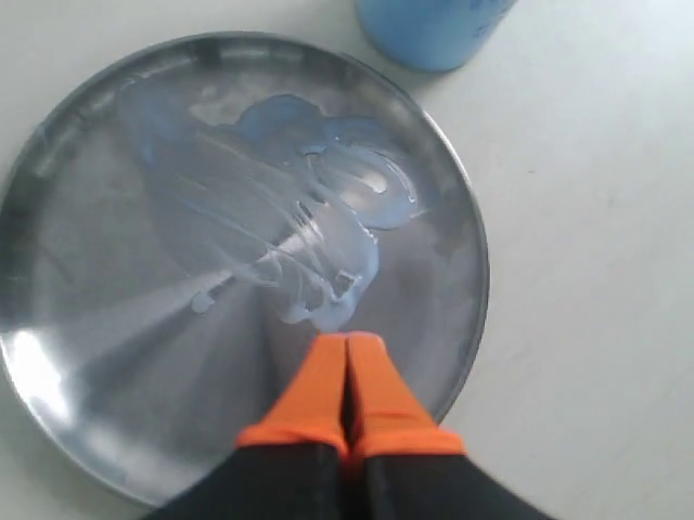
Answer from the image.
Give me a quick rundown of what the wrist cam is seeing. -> A round, shiny metal plate sits on a pale surface with a translucent, bluish gel-like substance smeared over its upper half. Part of a blue object shows at the top edge of the frame. The gripper's orange-tipped fingers come in from the bottom, over the plate's lower edge.
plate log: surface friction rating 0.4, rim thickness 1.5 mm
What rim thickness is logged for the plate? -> The logged rim thickness is 1.5 mm.
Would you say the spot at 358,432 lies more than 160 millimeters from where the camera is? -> No
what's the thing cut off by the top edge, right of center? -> A blue, rounded object, possibly a cup.
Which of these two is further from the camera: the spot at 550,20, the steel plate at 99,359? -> The spot at 550,20
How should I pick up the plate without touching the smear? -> Grip it by a clean part of the rim.
